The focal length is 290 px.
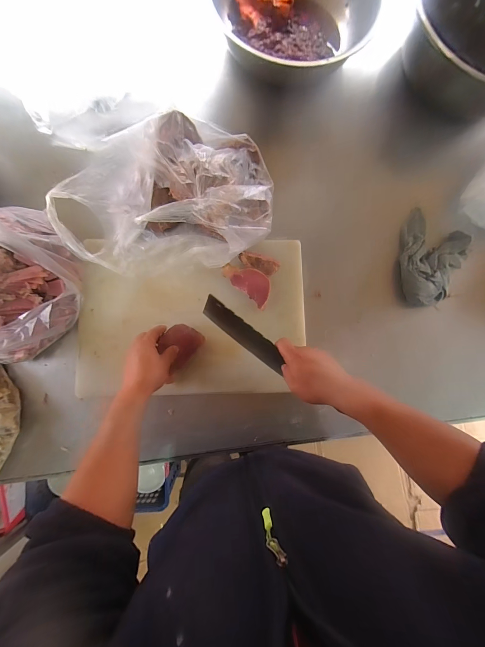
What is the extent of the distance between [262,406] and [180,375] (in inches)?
6.94

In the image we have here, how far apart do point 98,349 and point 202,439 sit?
274mm

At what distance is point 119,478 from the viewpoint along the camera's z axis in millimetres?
370

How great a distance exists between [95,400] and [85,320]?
0.159m

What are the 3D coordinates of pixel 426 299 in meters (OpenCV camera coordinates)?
(0.383, -0.049, 0.596)

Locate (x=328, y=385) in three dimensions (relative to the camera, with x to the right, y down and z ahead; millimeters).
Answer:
(125, 90, 415)

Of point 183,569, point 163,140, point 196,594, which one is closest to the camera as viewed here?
point 196,594

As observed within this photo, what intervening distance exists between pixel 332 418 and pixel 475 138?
2.653 feet

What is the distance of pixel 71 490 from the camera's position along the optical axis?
0.333 m

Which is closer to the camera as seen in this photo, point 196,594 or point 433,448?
point 196,594

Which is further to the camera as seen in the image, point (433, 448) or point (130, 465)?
point (130, 465)

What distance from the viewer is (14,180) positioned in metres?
0.679

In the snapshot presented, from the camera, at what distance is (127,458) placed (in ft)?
1.288

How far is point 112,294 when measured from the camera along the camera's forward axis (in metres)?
0.575

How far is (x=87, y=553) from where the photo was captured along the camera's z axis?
27.5 cm

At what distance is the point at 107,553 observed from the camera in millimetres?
283

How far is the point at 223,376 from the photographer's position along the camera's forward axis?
578mm

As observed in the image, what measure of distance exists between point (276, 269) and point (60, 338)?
1.481 ft

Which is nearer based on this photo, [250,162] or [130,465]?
[130,465]

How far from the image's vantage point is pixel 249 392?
584 mm

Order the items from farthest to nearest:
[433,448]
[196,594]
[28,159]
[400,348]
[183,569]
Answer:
[28,159], [400,348], [433,448], [183,569], [196,594]

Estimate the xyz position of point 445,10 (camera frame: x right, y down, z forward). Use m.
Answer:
(0.479, -0.740, 0.679)

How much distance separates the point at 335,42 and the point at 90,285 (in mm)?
807
